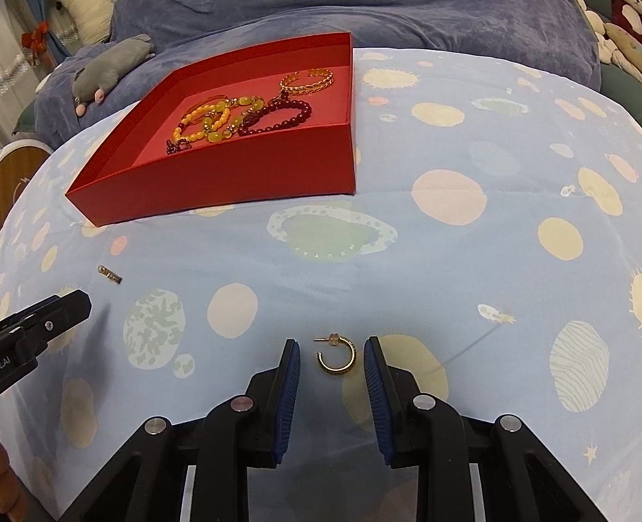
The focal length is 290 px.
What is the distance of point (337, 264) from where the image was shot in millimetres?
150

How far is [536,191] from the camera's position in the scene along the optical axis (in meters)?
0.16

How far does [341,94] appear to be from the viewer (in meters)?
0.25

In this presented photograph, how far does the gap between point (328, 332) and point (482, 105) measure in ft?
0.85

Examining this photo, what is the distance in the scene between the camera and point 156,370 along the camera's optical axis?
0.437 feet

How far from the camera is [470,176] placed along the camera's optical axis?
171 millimetres

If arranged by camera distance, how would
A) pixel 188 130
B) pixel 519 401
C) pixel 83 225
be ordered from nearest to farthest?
pixel 519 401 → pixel 83 225 → pixel 188 130

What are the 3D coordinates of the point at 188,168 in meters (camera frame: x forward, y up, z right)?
(0.159, 0.057, -0.081)

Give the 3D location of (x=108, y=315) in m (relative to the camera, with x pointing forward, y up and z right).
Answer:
(0.158, -0.035, -0.147)

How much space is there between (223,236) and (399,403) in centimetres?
14.0

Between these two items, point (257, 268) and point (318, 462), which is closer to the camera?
point (318, 462)

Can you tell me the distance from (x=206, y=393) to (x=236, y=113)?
0.865ft

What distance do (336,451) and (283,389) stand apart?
43 millimetres

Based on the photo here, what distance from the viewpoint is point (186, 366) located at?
133 millimetres

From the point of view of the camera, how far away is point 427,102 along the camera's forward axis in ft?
0.76

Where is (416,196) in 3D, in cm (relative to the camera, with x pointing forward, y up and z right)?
(16.7, 4.0, 5.8)

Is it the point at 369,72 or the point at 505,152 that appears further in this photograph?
the point at 369,72

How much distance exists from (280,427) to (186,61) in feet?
3.43

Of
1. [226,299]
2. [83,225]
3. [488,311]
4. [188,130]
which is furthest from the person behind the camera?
[188,130]

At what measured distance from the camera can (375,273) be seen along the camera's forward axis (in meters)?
0.14

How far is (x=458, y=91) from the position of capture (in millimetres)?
241

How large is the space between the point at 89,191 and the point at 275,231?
163mm

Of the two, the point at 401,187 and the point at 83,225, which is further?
the point at 83,225
